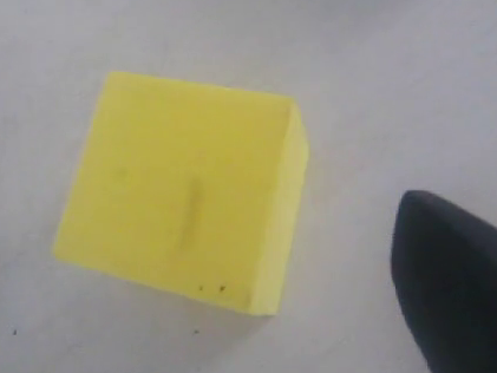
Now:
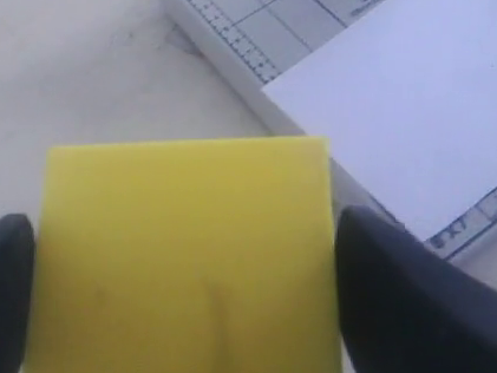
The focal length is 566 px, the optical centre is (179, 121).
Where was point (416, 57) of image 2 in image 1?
out of view
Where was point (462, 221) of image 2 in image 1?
out of view
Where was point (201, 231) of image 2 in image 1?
moved
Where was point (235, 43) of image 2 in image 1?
out of view
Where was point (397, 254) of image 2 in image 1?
on the gripper
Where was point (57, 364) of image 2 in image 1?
on the gripper
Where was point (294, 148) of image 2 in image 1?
moved
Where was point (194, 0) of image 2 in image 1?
out of view
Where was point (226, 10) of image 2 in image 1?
out of view
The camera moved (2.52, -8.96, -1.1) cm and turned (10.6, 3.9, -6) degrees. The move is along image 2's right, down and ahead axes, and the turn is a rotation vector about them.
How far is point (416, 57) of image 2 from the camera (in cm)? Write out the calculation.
Same point in image 1: out of view, so can't triangulate
Estimated depth ≈ 27.3 cm
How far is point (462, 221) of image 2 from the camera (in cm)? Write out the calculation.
Same point in image 1: out of view, so can't triangulate
Estimated depth ≈ 22.8 cm
